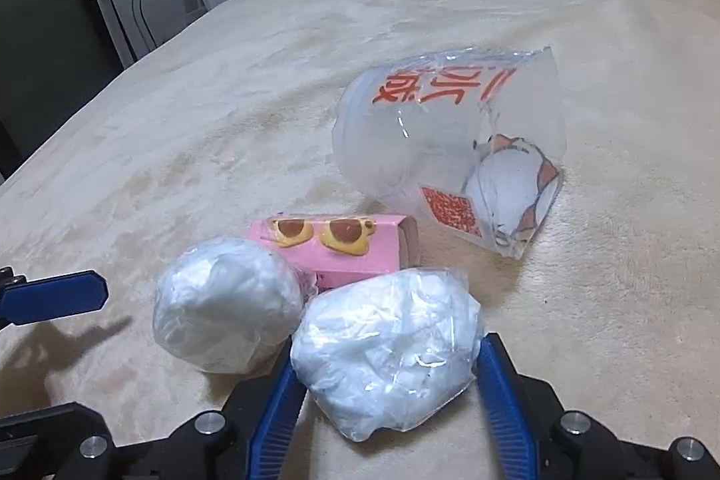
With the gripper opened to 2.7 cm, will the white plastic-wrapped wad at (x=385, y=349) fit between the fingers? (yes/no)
No.
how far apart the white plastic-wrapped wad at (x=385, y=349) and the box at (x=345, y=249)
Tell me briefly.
roughly 4.0 cm
